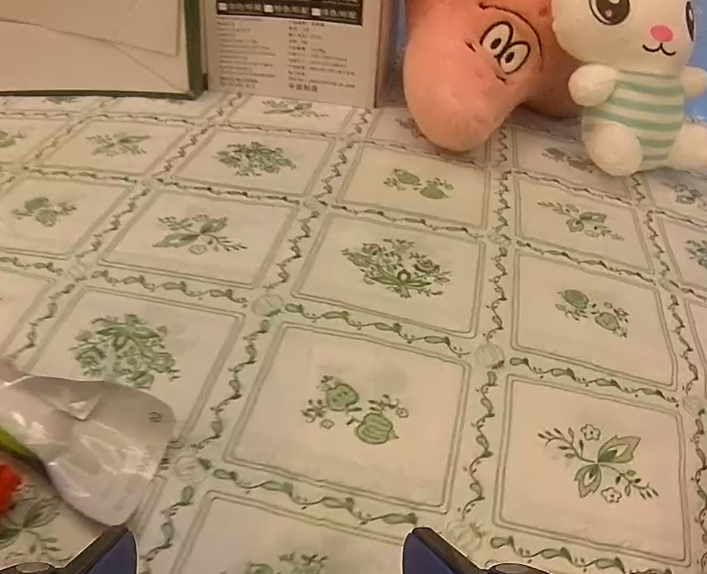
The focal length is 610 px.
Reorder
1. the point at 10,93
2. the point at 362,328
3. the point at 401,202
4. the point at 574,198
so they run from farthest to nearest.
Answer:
the point at 10,93
the point at 574,198
the point at 401,202
the point at 362,328

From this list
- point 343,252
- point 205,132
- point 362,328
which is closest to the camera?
point 362,328

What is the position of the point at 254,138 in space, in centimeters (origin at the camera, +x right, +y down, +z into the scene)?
(-6.3, -10.0, 40.3)

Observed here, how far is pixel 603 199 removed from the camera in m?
0.38

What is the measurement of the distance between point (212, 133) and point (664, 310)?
0.30 m

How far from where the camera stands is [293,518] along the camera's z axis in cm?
19.7

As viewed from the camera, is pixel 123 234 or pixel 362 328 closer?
pixel 362 328

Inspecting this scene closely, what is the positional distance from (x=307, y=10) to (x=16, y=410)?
13.46 inches

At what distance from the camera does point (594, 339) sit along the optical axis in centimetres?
27.6

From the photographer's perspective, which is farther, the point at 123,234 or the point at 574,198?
the point at 574,198

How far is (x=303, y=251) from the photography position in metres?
0.31

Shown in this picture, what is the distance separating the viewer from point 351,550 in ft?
0.62

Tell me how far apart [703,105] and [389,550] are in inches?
22.71

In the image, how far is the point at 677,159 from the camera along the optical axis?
402 mm

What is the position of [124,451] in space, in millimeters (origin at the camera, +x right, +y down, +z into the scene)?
(-78, 55, 198)

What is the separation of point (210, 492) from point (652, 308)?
23.7 cm

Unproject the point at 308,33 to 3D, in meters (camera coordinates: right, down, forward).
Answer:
(-0.027, -0.186, 0.428)

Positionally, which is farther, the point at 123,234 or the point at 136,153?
the point at 136,153

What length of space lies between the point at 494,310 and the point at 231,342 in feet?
0.40

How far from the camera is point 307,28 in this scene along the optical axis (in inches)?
16.77

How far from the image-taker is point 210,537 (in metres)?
0.19

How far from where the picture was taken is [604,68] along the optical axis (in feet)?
1.24

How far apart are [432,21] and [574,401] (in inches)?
11.35
